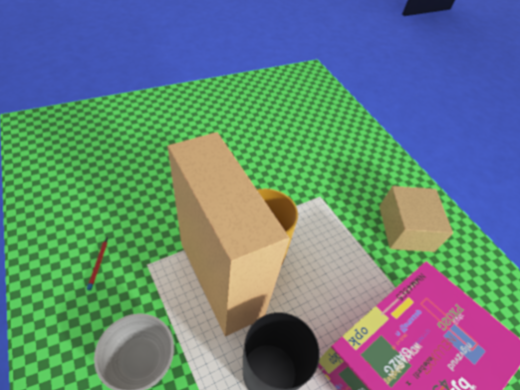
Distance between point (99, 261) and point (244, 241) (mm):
292
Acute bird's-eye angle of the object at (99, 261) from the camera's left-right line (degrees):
88
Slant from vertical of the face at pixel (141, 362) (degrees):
90
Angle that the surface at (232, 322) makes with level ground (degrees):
90
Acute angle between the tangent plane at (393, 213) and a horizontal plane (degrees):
89
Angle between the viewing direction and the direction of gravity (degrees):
41
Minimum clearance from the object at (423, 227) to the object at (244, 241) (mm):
242
